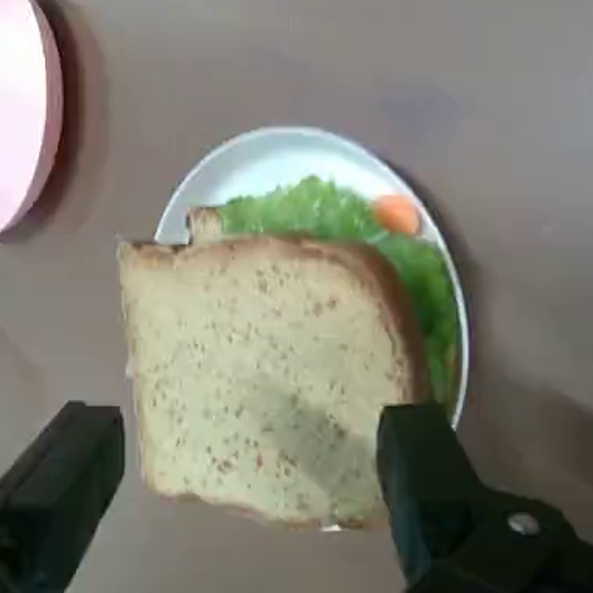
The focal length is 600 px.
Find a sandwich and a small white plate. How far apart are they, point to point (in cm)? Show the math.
Sandwich: pixel (265, 366), depth ~ 22.8 cm
Small white plate: pixel (256, 157), depth ~ 29.7 cm
Offset in the image plane ~ 8.7 cm
Depth offset = 29.7 - 22.8 = 6.9 cm
Straight-line distance = sqrt(offset in the image plane**2 + depth offset**2) = sqrt(8.7**2 + 6.9**2) = 11.1 cm
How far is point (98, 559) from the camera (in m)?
0.404
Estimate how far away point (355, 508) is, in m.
0.206
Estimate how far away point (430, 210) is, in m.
0.255
